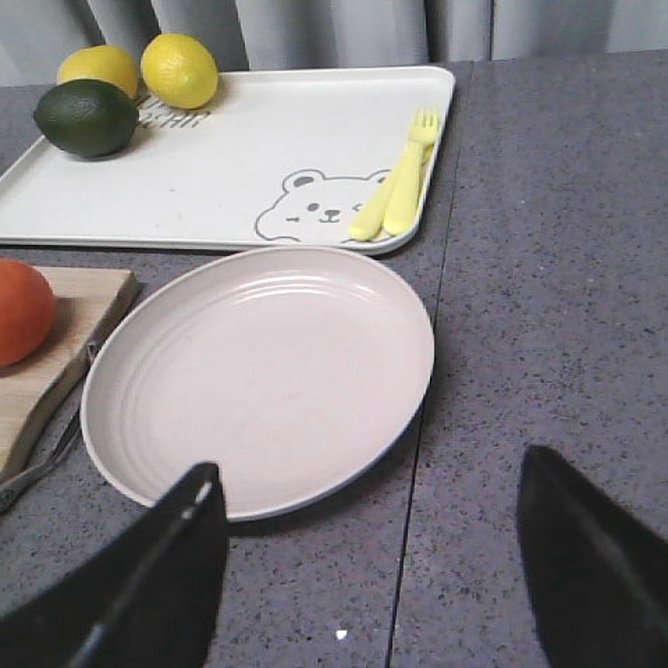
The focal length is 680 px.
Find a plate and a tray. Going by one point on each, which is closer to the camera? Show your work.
Plate: at (276, 365), depth ≈ 40.7 cm
Tray: at (213, 177), depth ≈ 57.8 cm
Comparison: 40.7 < 57.8
Closer to the camera: plate
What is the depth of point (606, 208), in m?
0.47
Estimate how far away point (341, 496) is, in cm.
33.9
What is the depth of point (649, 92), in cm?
56.6
